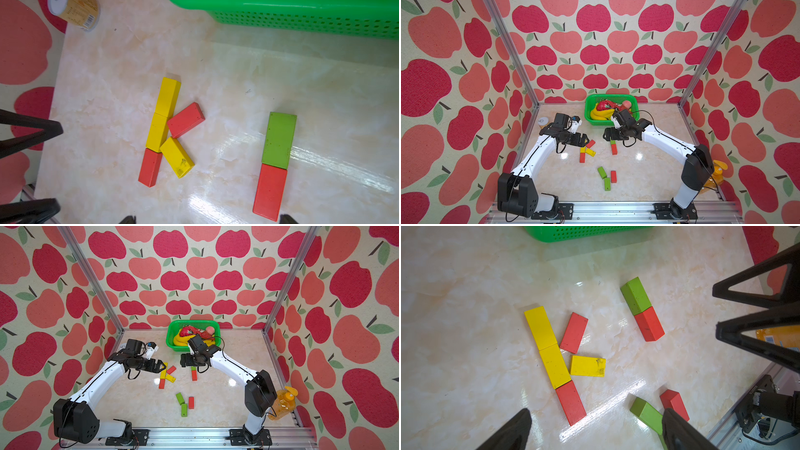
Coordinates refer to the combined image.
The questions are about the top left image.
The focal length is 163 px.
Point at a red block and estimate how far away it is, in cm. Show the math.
Location: (270, 192)
Endpoints: (264, 217), (274, 166)
Size in pixels = √((274 − 264)² + (217 − 166)²) = 52 px
Real size ≈ 6.0 cm
Distance from the camera = focal length × real size ÷ size in pixels = 163 × 6.0 ÷ 52 = 18.8 cm
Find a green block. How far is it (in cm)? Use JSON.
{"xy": [279, 141], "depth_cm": 19.6}
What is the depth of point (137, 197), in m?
0.316
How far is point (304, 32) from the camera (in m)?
0.218
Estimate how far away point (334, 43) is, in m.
0.206
